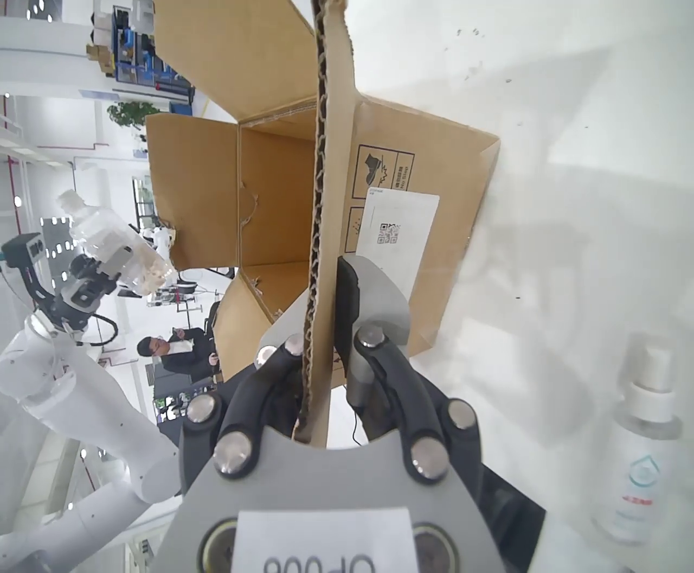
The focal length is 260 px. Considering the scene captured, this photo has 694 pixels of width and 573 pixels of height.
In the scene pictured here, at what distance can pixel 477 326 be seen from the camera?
0.265 m

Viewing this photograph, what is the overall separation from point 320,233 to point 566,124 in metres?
0.231

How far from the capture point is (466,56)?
9.44 inches

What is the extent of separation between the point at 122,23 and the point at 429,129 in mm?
7101

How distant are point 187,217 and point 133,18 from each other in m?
6.288

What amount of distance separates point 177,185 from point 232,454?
38.1 centimetres

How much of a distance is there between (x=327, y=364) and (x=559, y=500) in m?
0.286

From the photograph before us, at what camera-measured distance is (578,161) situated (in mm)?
179

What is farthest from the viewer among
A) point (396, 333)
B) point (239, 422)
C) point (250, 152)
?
point (250, 152)

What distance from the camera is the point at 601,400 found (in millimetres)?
180

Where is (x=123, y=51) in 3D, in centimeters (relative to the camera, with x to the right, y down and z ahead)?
(-399.1, -420.2, 440.0)

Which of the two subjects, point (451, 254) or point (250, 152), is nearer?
point (451, 254)

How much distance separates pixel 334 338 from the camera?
10.8cm

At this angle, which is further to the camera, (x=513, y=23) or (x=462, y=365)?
(x=462, y=365)

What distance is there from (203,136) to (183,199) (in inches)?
3.48

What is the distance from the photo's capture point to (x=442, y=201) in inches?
7.94

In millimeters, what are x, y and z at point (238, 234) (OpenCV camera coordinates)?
(-156, -66, 407)

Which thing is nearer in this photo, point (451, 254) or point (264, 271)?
point (451, 254)

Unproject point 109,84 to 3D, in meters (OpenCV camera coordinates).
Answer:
(-4.564, -3.842, 4.769)

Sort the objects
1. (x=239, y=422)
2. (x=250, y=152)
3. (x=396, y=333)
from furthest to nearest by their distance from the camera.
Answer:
1. (x=250, y=152)
2. (x=396, y=333)
3. (x=239, y=422)

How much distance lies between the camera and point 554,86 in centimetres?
18.4

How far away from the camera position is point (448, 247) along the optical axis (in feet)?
0.792

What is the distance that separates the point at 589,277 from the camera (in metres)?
0.182
